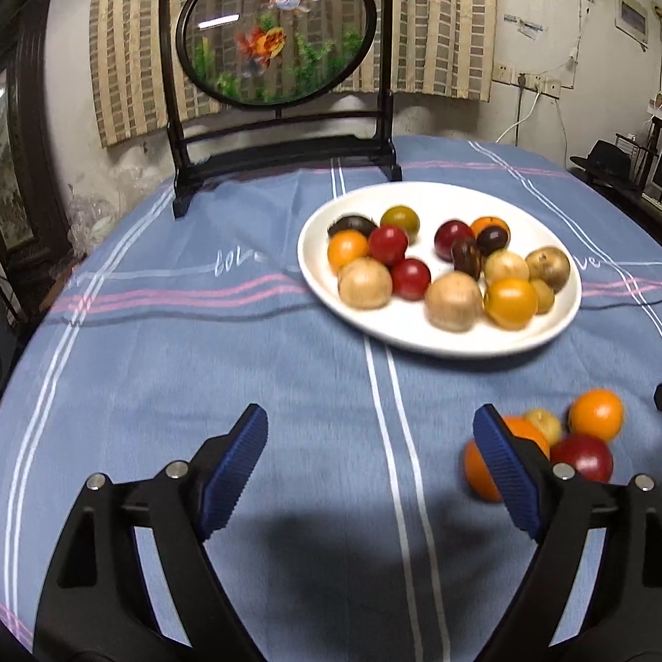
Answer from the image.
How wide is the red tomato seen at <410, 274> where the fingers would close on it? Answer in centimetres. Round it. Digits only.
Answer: 3
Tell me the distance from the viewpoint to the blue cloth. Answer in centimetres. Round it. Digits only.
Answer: 13
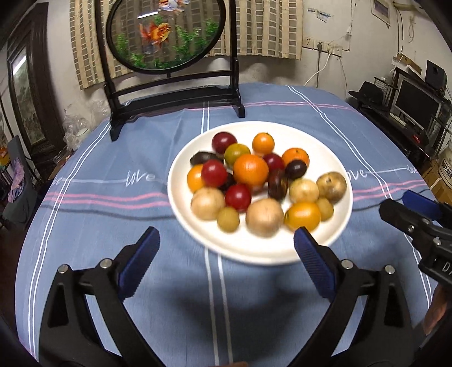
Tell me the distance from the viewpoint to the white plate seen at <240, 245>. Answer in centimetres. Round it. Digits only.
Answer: 18
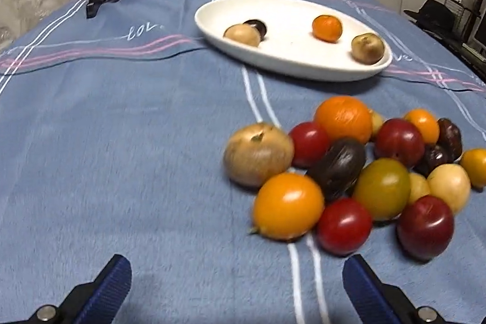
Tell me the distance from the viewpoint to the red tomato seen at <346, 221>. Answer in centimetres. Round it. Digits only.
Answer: 13
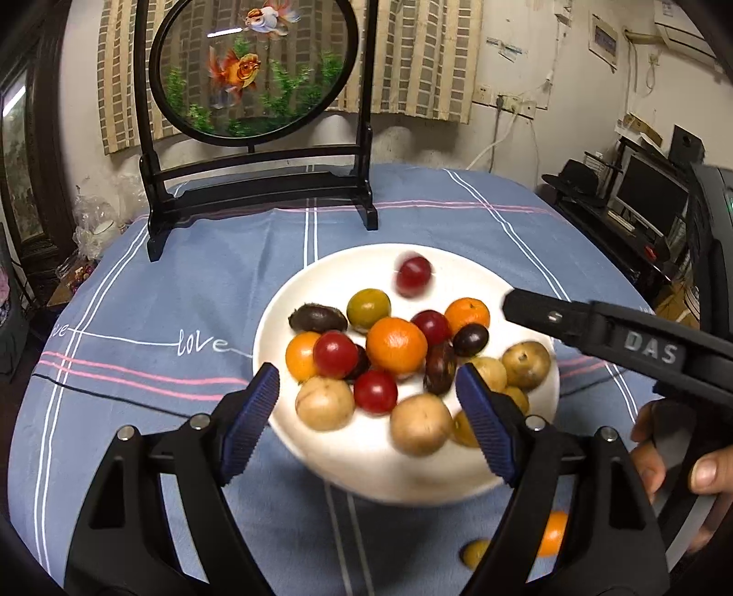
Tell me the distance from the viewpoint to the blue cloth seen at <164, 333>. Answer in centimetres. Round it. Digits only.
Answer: 23
